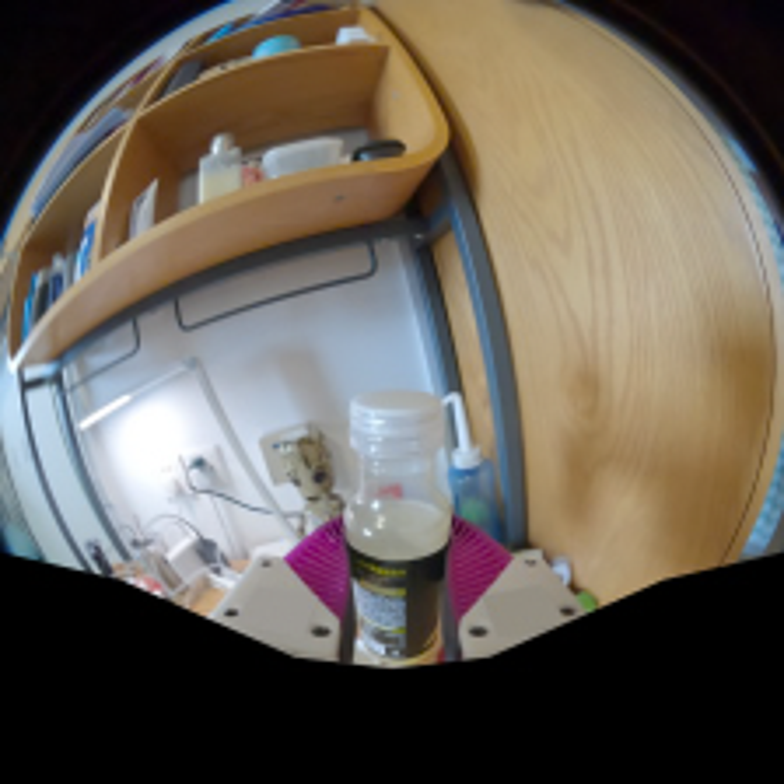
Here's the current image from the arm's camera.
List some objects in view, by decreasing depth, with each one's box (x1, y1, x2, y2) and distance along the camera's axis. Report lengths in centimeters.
- white power adapter: [164, 536, 206, 581], 38.5 cm
- blue wash bottle: [444, 392, 504, 546], 38.3 cm
- white plastic container: [262, 136, 343, 178], 22.7 cm

